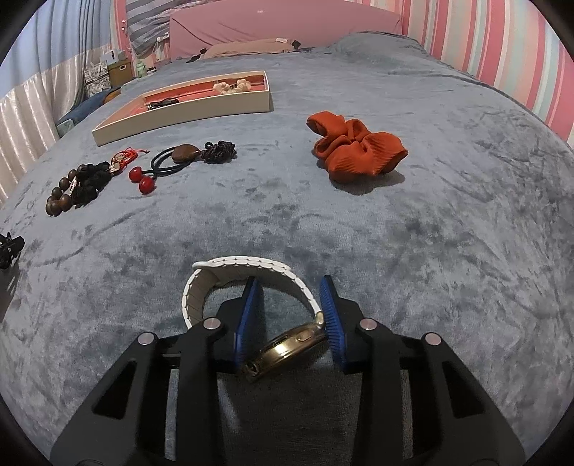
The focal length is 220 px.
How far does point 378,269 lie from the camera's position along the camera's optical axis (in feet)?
0.442

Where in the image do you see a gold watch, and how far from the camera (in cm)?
(287, 350), 7.6 cm

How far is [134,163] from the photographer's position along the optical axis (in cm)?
21.5

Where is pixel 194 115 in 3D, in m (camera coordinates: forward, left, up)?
(0.288, 0.142, 0.172)

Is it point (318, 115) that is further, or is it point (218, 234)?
point (318, 115)

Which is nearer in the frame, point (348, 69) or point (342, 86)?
point (342, 86)

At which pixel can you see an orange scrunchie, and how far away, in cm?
(359,151), 16.4 cm

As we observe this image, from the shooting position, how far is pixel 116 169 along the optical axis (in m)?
0.198

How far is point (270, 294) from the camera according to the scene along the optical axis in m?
0.125

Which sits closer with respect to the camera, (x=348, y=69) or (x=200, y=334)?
(x=200, y=334)

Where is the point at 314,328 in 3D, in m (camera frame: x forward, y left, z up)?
(0.084, -0.011, -0.041)

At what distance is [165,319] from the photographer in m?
0.108

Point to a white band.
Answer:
[248,267]

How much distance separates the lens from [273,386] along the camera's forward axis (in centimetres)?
9.1

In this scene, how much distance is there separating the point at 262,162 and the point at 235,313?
0.157 meters

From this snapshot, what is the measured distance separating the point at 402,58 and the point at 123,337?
104.9cm

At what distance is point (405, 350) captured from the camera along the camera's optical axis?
63 mm

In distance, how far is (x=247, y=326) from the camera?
78 mm

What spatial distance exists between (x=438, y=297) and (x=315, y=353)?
0.301ft

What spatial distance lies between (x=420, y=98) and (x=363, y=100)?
17.7cm
